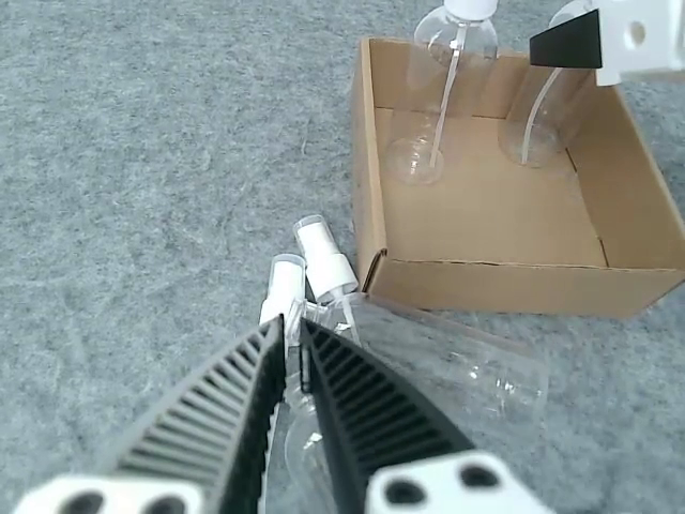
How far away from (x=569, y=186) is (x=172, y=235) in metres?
0.274

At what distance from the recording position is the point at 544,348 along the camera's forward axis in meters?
0.267

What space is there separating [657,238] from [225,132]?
271mm

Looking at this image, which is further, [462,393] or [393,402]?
[462,393]

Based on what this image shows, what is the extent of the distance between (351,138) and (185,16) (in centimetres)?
18.6

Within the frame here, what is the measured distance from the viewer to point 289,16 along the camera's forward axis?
1.363 ft

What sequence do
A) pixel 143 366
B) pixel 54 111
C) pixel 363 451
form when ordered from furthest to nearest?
1. pixel 54 111
2. pixel 143 366
3. pixel 363 451

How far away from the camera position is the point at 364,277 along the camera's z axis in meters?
0.262

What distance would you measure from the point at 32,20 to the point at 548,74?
37.9cm

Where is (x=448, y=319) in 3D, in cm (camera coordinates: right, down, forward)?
(6.1, 3.3, 27.4)

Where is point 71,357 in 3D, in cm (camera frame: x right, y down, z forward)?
(-12.8, 4.5, 23.0)

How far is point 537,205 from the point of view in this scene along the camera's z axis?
339mm

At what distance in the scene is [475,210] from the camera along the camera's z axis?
0.333m

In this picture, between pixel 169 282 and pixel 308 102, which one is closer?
pixel 169 282

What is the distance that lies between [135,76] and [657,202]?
34.9cm

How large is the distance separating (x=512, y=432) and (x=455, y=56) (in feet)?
0.678

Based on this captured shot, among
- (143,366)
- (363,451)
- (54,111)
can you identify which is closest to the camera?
(363,451)

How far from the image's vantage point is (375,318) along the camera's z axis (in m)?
0.265

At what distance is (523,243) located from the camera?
319mm

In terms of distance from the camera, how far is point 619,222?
0.304 metres

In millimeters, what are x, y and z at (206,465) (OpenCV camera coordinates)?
(-24, 35, 84)

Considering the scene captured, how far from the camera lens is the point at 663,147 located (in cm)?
36.4

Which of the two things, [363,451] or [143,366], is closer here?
[363,451]
